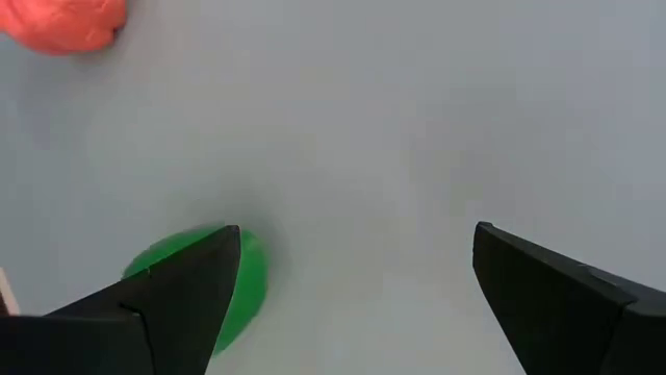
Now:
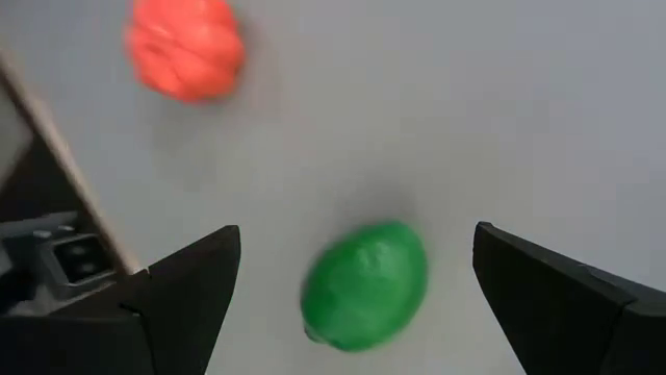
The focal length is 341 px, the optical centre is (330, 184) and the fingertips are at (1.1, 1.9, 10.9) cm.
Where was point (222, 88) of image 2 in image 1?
[96, 45]
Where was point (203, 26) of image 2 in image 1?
out of view
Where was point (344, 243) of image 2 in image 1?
[173, 242]
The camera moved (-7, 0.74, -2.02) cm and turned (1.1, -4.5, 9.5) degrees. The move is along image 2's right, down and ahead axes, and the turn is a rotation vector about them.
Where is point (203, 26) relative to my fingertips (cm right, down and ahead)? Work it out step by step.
Same point in image 1: out of view, so can't triangulate
Depth by eye ~ 20.9 cm
Right of the camera ~ -7.9 cm
Down from the camera ~ -9.8 cm
From the fingertips = (right, down, depth) - fingertips = (-7.9, -9.8, 20.9) - (1.1, 1.9, 10.9) = (-9.0, -11.7, 10.0) cm
If I closed now, would that point be between the fingertips? no
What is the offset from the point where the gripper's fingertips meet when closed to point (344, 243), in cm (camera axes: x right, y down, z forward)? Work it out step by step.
Same point in image 1: (173, 242)
Lens distortion: small
With the camera's turn undone = (173, 242) rotated by (-1.1, 4.5, -9.5) degrees = (215, 269)
Parallax in x = 215 - 344 = -129 px
Pixels from centre = 215 - 330 = -115 px
Depth = (focal length * move right - pixels from centre * move ahead) / parallax = (341 * (-7) - (-115) * (-2.02)) / (-129) = (-2387 - 232.3) / (-129) = -2619.3 / (-129) = 20.3 cm
Right of the camera = (x - centre x) * depth / focal length = (344 - 330) * 20.3 / 341 = 0.8 cm
Down from the camera = (y - centre y) * depth / focal length = (243 - 184) * 20.3 / 341 = 3.5 cm
From the fingertips = (right, down, depth) - fingertips = (0.8, 3.5, 20.3) - (1.1, 1.9, 10.9) = (-0.3, 1.6, 9.4) cm
If I closed now, would that point be between the fingertips? no
